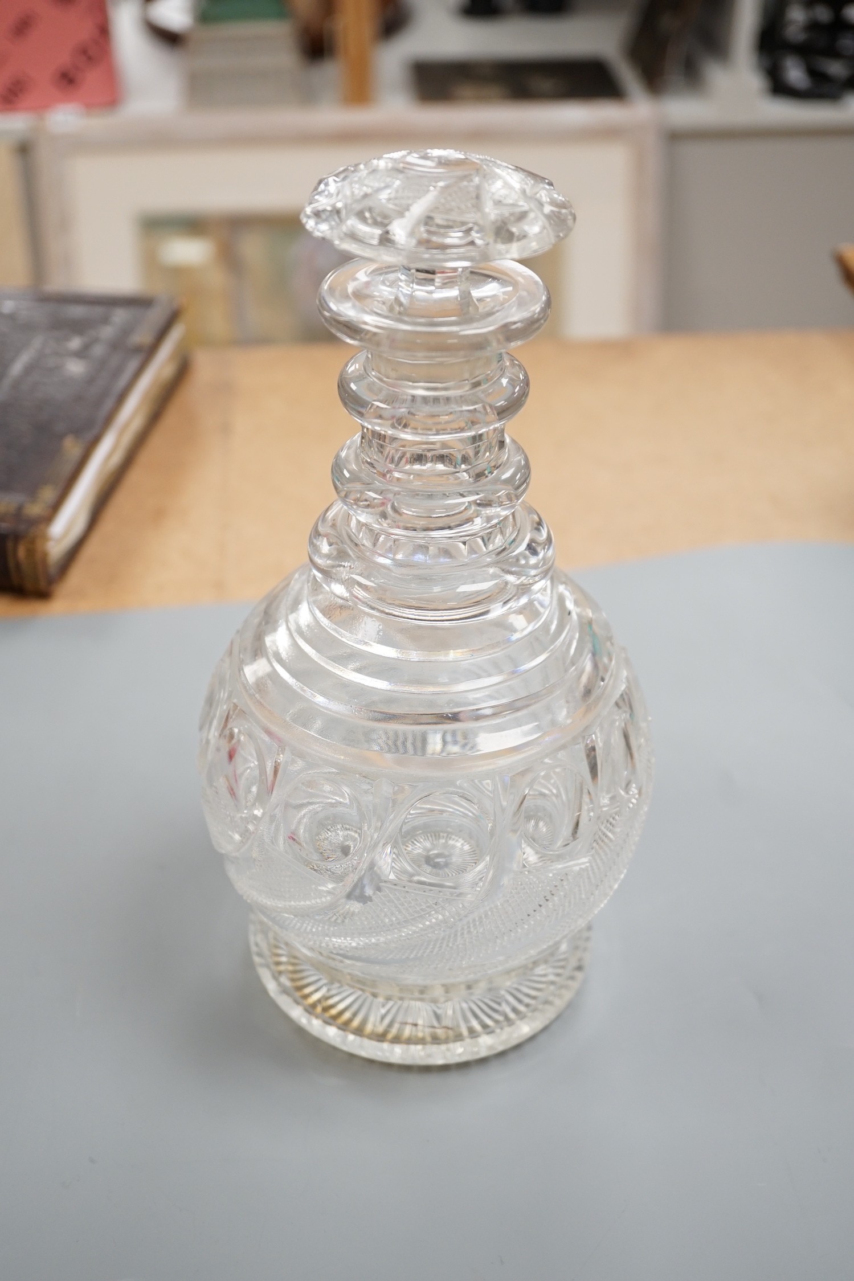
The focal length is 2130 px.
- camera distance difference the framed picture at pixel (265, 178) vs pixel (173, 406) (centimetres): 48.8
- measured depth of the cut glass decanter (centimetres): 63.1
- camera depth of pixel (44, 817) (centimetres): 77.6
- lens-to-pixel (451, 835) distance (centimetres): 63.6
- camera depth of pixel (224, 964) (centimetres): 71.7
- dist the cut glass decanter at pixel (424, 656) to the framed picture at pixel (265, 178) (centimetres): 103.0
